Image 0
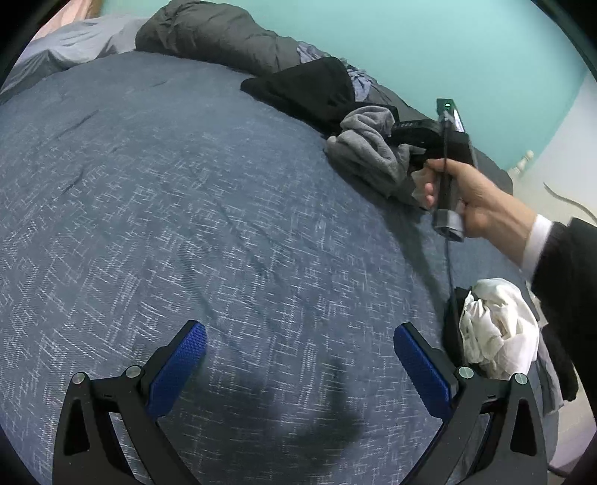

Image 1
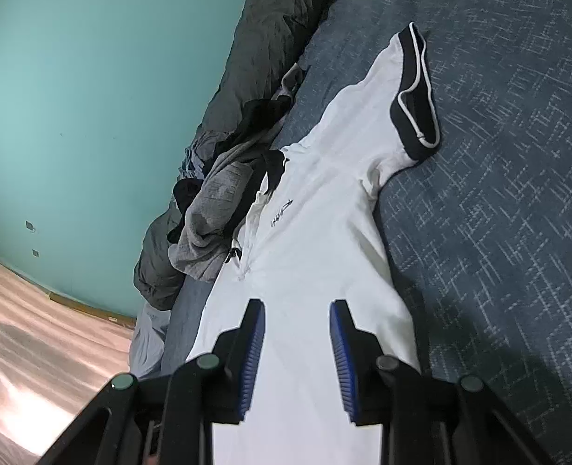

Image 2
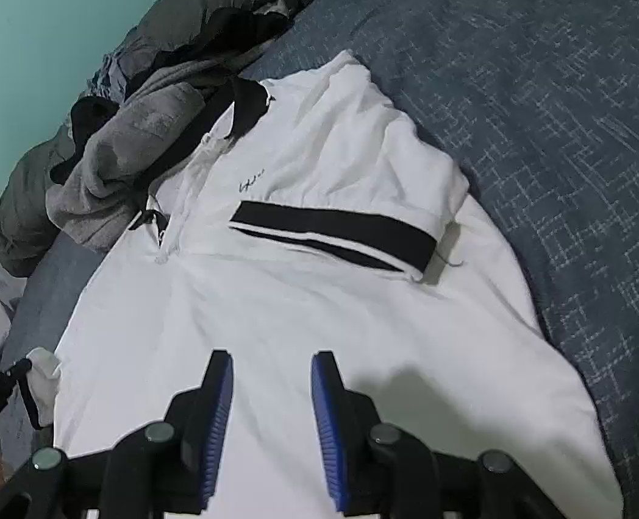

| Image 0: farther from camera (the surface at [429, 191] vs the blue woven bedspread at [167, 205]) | The surface at [429, 191]. |
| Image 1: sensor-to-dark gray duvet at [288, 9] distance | 0.689 meters. |
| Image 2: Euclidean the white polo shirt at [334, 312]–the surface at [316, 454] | 0.074 meters. |
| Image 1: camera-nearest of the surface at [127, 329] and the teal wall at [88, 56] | The teal wall at [88, 56]. |
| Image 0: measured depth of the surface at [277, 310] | 0.188 meters. |
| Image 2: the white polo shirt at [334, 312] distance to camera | 0.198 meters. |
